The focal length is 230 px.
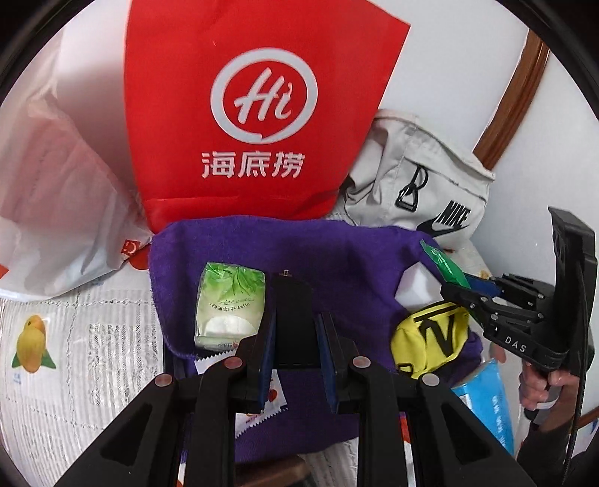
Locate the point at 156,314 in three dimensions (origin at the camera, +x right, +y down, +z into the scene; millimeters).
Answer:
(-127, 50, 179)

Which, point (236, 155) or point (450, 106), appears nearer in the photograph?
point (236, 155)

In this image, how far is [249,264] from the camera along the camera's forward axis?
223 mm

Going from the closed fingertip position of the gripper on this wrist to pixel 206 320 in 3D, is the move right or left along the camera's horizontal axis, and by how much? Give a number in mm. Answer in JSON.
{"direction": "left", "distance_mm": 68}

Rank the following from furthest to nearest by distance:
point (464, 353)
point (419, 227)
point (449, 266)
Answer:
point (419, 227) > point (464, 353) > point (449, 266)

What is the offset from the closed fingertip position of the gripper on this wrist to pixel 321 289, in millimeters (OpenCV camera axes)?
(26, -4, 105)

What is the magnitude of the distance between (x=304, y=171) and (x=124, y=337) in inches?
9.24

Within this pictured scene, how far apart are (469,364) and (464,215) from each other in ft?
0.791

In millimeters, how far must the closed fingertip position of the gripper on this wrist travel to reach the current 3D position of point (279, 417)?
92

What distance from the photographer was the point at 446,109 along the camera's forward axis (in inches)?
12.58

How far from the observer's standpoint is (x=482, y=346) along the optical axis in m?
0.211

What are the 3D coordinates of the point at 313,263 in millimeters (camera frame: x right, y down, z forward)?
(19, 4, 242)

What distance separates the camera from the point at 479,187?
0.305 metres

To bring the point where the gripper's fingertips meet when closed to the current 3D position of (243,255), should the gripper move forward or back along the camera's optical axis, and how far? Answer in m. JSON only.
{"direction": "forward", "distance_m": 0.090}

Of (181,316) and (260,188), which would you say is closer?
(181,316)

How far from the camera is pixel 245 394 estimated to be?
0.063 meters

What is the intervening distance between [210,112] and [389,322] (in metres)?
0.265

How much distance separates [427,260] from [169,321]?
1.028ft

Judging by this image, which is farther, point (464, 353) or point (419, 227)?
point (419, 227)

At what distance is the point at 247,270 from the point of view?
20.4cm

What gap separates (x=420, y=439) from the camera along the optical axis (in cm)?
4.4

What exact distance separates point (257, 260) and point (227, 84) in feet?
0.533

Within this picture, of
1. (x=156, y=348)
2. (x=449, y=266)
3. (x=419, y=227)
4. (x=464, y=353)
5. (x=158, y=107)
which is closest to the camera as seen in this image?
(x=158, y=107)

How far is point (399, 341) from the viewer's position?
20.1 centimetres

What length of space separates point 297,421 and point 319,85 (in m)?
0.269

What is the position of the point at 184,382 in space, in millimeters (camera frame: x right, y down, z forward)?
(-40, 44, 67)

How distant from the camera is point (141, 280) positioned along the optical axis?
192mm
